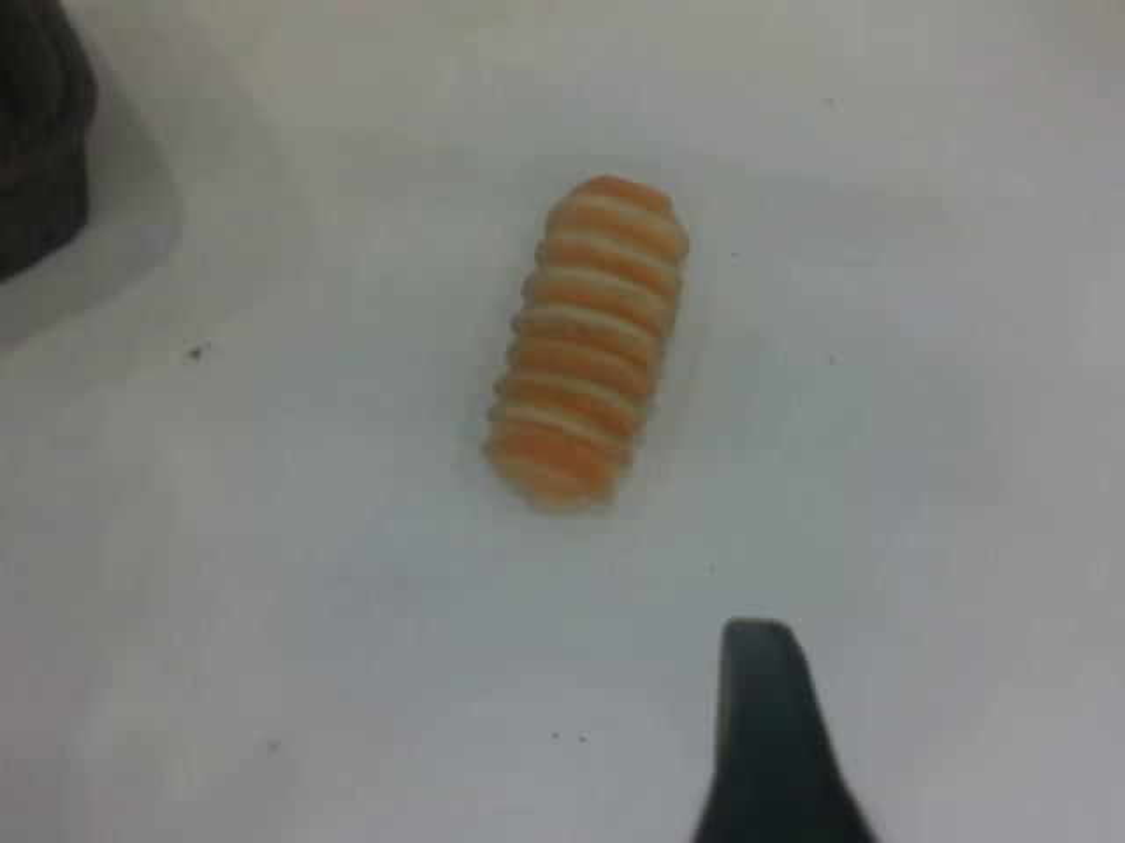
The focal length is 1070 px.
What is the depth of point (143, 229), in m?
0.50
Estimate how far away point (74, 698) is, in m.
0.42
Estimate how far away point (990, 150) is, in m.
0.50
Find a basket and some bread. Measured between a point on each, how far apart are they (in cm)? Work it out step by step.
Basket: at (37, 160), depth ~ 43.1 cm
Bread: at (584, 338), depth ~ 42.6 cm
Gap across the image ~ 22.9 cm
Depth gap = 43.1 - 42.6 = 0.5 cm
Total distance = sqrt(gap across the image**2 + depth gap**2) = sqrt(22.9**2 + 0.5**2) = 22.9 cm
